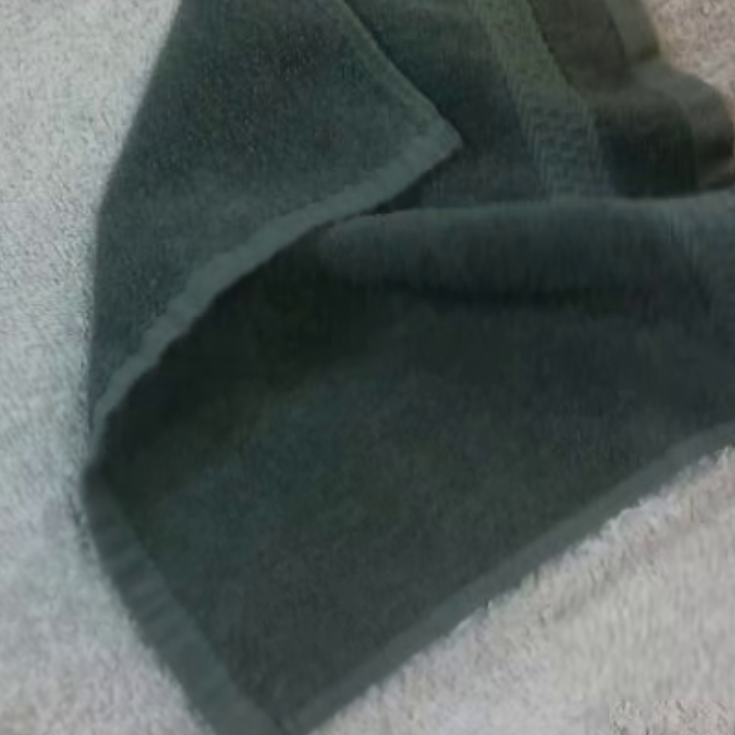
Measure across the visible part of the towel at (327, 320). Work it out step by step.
Physical size ≈ 21.2 cm
Edge pixels: (89, 471), (701, 85)
Apparent size = √((701 - 89)² + (471 - 85)²) = 724 px
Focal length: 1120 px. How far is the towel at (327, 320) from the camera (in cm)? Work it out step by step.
Distance from the camera = focal length · physical size / apparent size = 1120 · 21.2 / 724 = 32.8 cm
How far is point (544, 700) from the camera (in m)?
0.30
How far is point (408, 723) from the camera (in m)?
0.30
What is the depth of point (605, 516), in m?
0.31
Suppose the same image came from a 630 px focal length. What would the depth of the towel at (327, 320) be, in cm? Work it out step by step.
Distance from the camera = focal length · physical size / apparent size = 630 · 21.2 / 724 = 18.4 cm
